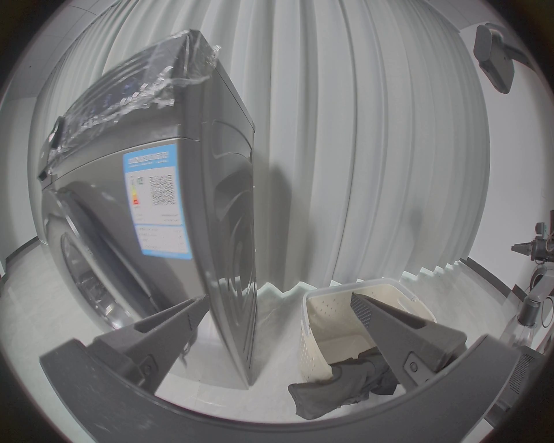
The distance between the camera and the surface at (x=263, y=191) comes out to 677 mm.
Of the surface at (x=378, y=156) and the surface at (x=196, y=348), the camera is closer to the surface at (x=196, y=348).
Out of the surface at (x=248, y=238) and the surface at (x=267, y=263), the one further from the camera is the surface at (x=267, y=263).
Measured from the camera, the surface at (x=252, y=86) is 478 mm away.
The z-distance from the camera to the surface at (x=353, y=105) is 498 mm.
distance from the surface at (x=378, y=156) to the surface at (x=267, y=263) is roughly 793 mm
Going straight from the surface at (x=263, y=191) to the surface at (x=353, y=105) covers 556 mm.
